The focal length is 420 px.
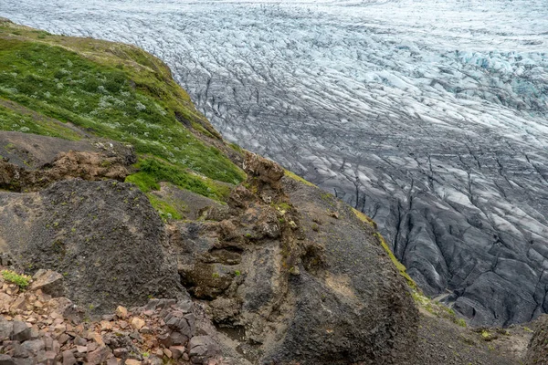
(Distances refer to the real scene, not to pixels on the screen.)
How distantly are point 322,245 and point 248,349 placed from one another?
863cm

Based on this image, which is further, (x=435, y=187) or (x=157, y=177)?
(x=435, y=187)

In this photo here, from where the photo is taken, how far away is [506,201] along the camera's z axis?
72062mm

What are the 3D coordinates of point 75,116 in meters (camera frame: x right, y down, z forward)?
(-21.36, -7.12, 44.81)

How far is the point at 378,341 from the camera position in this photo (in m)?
20.5

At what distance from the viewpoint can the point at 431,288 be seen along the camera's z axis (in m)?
56.8

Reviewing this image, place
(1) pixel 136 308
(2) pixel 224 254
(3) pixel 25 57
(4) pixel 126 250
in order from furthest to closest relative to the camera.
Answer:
1. (3) pixel 25 57
2. (2) pixel 224 254
3. (4) pixel 126 250
4. (1) pixel 136 308

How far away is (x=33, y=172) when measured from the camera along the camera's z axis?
78.0 ft

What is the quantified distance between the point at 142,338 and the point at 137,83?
168ft

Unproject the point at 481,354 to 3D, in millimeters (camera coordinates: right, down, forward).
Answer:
(13609, 11276, 27297)

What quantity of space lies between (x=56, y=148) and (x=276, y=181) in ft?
63.2

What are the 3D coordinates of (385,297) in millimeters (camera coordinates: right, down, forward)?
(5893, 6086, 21953)

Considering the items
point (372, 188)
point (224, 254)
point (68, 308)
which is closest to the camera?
point (68, 308)

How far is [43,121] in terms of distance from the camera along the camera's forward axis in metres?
40.2

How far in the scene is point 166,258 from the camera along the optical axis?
667 inches

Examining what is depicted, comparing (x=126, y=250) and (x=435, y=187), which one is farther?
(x=435, y=187)

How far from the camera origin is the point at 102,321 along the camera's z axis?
39.0 feet

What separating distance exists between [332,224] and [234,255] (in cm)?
875

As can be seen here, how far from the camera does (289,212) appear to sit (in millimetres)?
24062

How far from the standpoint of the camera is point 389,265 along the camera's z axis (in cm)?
2445

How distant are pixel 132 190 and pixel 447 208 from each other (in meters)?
62.9

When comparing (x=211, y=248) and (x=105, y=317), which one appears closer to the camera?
(x=105, y=317)

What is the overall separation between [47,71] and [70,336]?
52.4 metres
